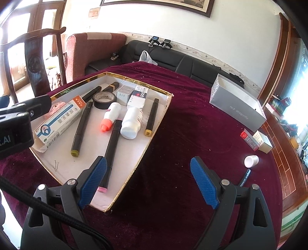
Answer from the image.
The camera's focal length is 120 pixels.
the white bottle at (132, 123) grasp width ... 34 millimeters
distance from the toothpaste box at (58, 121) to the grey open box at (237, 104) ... 576 millimeters
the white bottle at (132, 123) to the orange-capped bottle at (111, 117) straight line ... 45 millimeters
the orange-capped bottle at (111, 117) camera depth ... 220 millimeters
